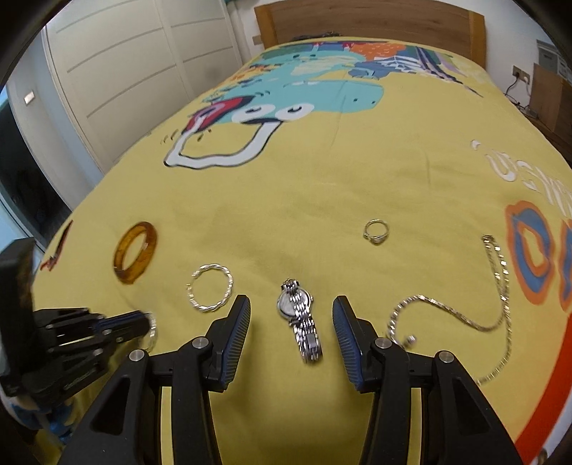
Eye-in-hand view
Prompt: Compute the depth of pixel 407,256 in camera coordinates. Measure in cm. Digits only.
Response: 13.8

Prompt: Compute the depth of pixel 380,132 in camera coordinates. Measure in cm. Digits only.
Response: 23.7

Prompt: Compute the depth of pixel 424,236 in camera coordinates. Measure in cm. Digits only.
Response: 14.3

